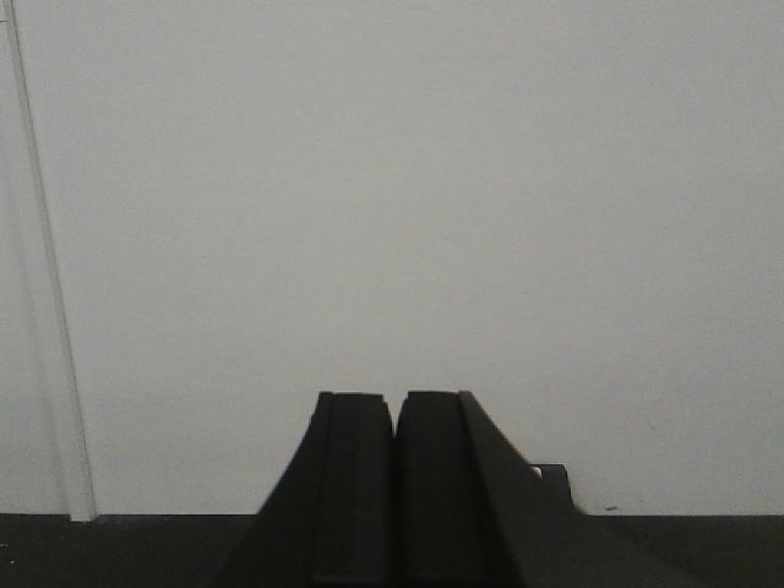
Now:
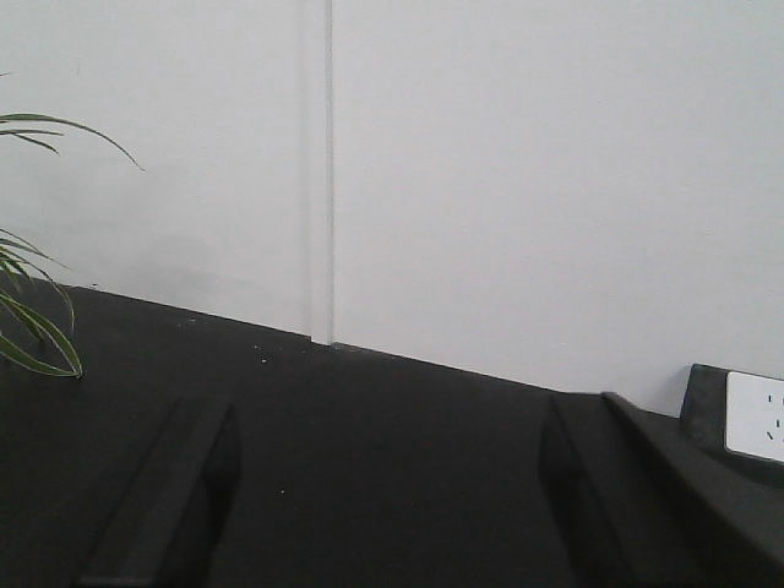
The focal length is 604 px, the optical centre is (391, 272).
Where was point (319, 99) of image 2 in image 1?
[38, 274]
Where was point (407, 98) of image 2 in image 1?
[132, 264]
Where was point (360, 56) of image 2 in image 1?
[76, 230]
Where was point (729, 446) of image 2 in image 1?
hidden
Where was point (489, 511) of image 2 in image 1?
out of view
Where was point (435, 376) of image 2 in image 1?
[208, 528]
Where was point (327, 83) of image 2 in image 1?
[45, 258]
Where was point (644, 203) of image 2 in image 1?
[364, 331]
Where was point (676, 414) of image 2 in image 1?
hidden
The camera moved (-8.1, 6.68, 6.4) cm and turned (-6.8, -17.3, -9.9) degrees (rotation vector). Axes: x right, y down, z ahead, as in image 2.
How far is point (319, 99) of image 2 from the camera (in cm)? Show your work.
Same point in image 1: (38, 274)
Lens distortion: small
With the camera's turn undone = (38, 274) rotated by (6.8, 17.3, 9.9) degrees = (258, 166)
Shift in y = 166 - 99 = 67 px
Pixels from centre = 166 - 272 = -106 px
Depth = (focal length * move down - pixels from centre * move ahead) / shift = (604 * 6.68 - (-106) * 6.4) / 67 = (4034.72 - (-678.4)) / 67 = 4713.12 / 67 = 70.3 cm
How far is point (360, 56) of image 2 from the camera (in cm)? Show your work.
Same point in image 1: (76, 230)
Lens distortion: small
With the camera's turn undone = (76, 230) rotated by (6.8, 17.3, 9.9) degrees = (294, 130)
Shift in y = 130 - 56 = 74 px
Pixels from centre = 130 - 272 = -142 px
Depth = (focal length * move down - pixels from centre * move ahead) / shift = (604 * 6.68 - (-142) * 6.4) / 74 = (4034.72 - (-908.8)) / 74 = 4943.52 / 74 = 66.8 cm
